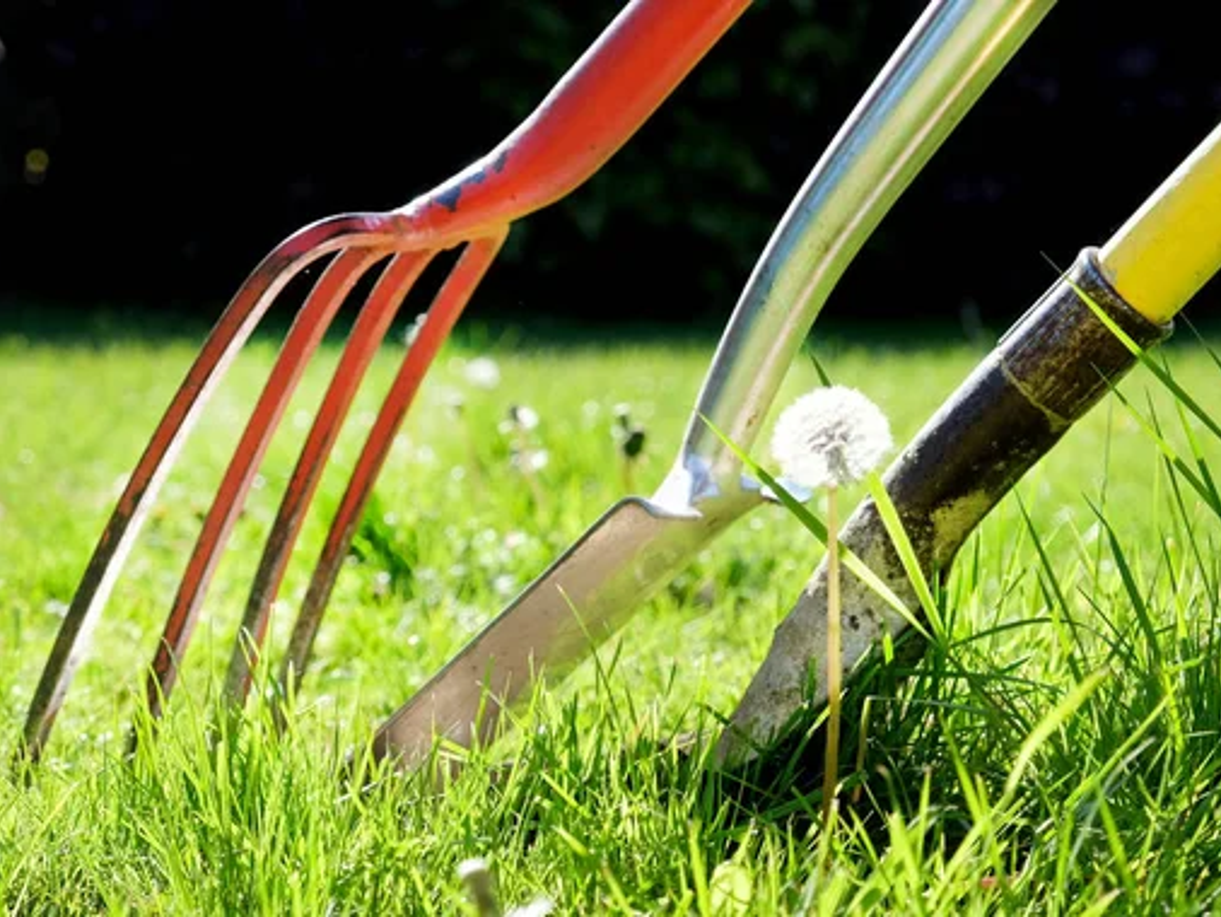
Query: Say the depth of the curved metal tine at pixel (167,452). Measure in cm. Digits only.
Result: 99.1
Query: Tell me the distance between the camera and the white dandelion puff at pixel (831,437). Measure in cm. Digits only.
Result: 85.5
Query: How far does the camera sit from the dandelion stem at pixel (833,662) (cm)? Digits only.
Result: 82.9
Query: camera to point (913,739) distance pls
Measure in cm. Digits only.
Result: 97.0
Query: The dandelion stem at pixel (833,662) is how far from the white dandelion puff at pixel (831,437) (cm)? Digits only.
Result: 7.5
Query: How far off is point (1159,247) from whoever took this picture (cm)? Digits only.
Result: 88.4
Query: distance from camera to point (961,442) (cm)? Digits only.
Result: 92.4
Query: Give me the range from the camera to point (920,97). Measure in cm. Digits only.
Result: 89.9
